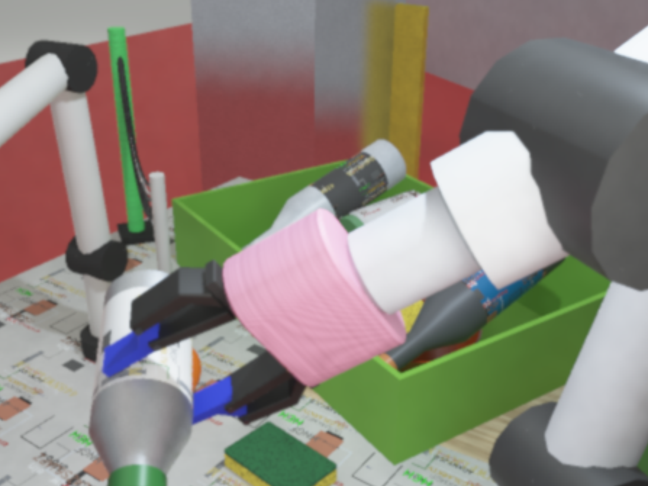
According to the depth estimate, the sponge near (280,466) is 868 mm from the camera.
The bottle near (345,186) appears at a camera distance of 1214 mm.
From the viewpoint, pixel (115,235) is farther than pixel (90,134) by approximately 492 mm.
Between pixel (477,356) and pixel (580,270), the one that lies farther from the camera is pixel (580,270).
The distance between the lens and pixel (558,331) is 995 mm.
